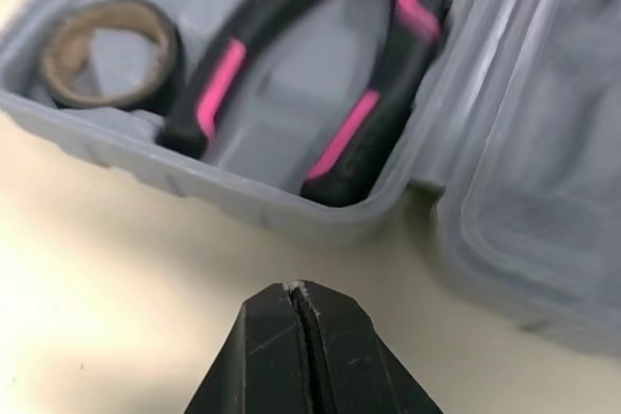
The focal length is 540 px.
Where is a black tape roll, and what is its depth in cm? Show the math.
Position in the image: (64, 55)
Opposite edges: (43, 49), (182, 58)
Apparent span = √((182 - 43)² + (58 - 49)²) = 139 px
Physical span ≈ 4.2 cm
Depth = focal length × physical span / apparent span = 540 × 4.2 / 139 = 16.3 cm
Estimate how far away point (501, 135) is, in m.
0.14
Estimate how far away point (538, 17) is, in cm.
15.2
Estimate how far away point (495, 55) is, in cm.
14.6
